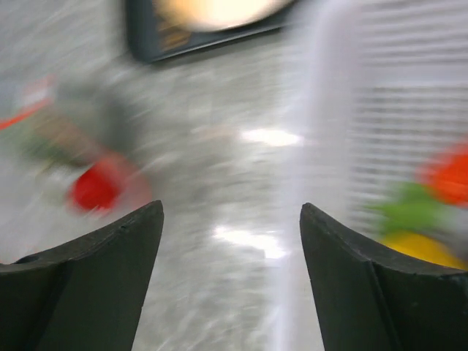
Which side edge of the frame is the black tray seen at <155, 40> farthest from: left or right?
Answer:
right
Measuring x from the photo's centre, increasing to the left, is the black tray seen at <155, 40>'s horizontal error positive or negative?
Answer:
positive
